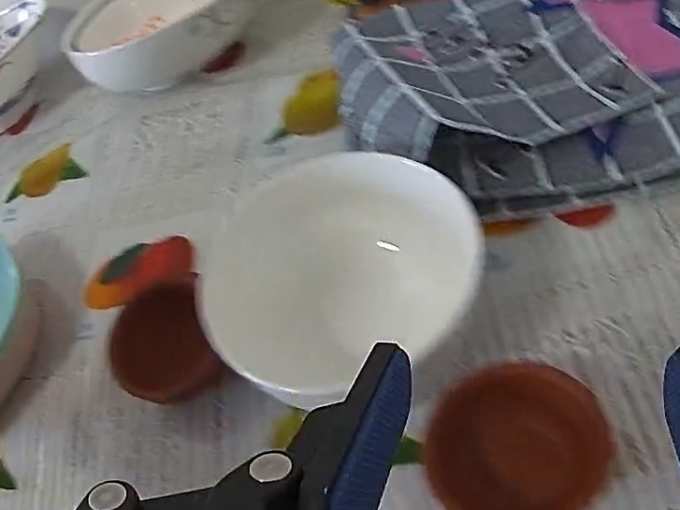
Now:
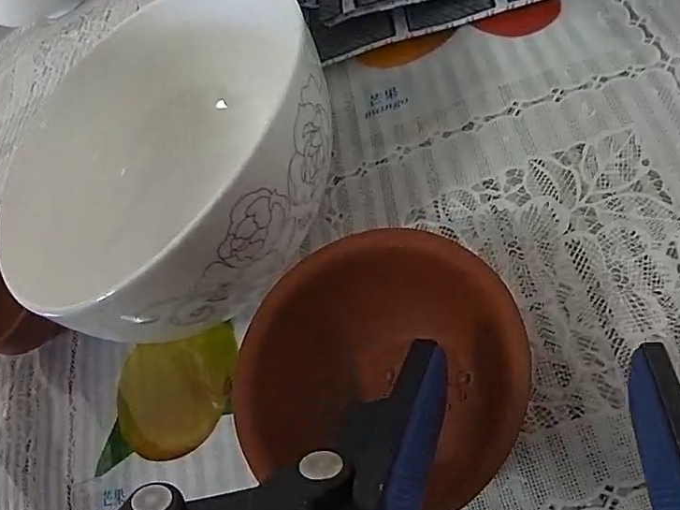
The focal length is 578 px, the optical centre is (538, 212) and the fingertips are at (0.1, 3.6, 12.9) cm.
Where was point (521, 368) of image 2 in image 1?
[606, 445]
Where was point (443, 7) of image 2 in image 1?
[537, 200]
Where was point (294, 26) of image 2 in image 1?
[468, 219]
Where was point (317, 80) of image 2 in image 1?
[481, 261]
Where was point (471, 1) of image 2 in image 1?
[556, 198]
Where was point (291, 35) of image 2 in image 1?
[466, 225]
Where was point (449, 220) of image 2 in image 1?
[543, 355]
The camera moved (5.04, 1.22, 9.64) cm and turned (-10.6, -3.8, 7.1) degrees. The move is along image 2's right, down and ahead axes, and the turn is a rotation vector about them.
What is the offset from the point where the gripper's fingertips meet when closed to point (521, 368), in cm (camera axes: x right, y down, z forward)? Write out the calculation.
Match in image 1: (606, 445)
Lens distortion: too large to triangulate
Depth ≈ 11.4 cm
Right of the camera = (x − centre x) × depth / focal length = (521 − 538) × 11.4 / 578 = -0.3 cm
Down from the camera = (y − centre y) × depth / focal length = (368 − 212) × 11.4 / 578 = 3.1 cm
Offset = (right, down, depth) − fingertips = (-0.3, 3.1, 11.4) − (0.1, 3.6, 12.9) = (-0.4, -0.5, -1.5) cm
Is that point where the fingertips would close? yes
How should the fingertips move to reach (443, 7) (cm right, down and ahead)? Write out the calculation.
Match in image 1: (537, 200)
Lens distortion: small
Without the rotation = (537, 200) rotated by (10.6, 3.8, -7.1) degrees = (568, 89)
Shift in x = 568 − 443 = 125 px
Pixels from centre = 568 − 538 = 30 px
Depth = (focal length × move right − pixels from centre × move ahead) / shift = (578 × 5.04 − 30 × 9.64) / 125 = (2913.12 − 289.2) / 125 = 2623.92 / 125 = 21.0 cm
Right of the camera ≈ -3.6 cm
Down from the camera ≈ -7.8 cm
Offset = (right, down, depth) − fingertips = (-3.6, -7.8, 21.0) − (0.1, 3.6, 12.9) = (-3.7, -11.4, 8.1) cm
Is that point where the fingertips would close? no
